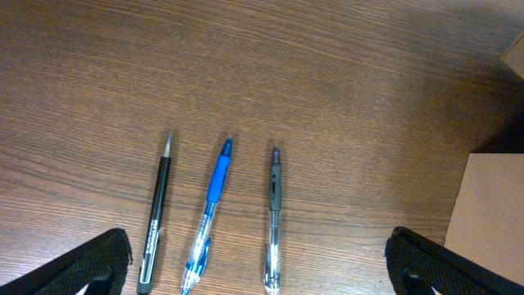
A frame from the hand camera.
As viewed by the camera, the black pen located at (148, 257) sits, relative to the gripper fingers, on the left.
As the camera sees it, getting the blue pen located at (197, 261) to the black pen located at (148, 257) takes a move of 1.6 inches to the left, 0.2 inches up and 0.2 inches back.
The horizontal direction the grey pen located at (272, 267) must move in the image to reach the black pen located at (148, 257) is left.
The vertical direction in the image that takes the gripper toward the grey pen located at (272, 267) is down.
